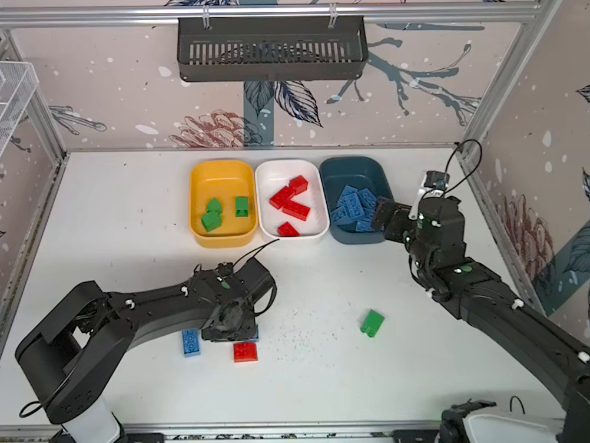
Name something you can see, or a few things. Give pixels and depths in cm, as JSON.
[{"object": "red square lego", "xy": [298, 184], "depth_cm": 111.5}, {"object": "black hanging wire basket", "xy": [328, 53], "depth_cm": 107.8}]
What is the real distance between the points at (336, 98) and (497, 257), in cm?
55.8
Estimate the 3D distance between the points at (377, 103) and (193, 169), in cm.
53.6
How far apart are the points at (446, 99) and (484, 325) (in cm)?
75.9
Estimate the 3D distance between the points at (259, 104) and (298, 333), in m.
0.605
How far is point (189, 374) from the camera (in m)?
0.846
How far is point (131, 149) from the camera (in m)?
1.279
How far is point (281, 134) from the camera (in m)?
1.245
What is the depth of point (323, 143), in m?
1.264
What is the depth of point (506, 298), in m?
0.561
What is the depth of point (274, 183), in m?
1.131
